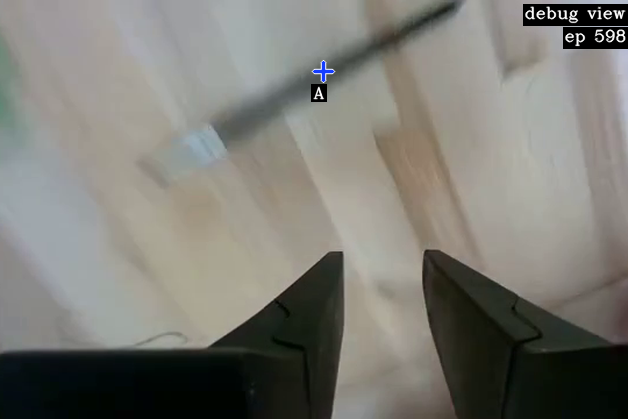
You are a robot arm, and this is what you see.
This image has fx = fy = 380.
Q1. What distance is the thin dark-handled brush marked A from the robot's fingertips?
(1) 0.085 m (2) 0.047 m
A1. 1

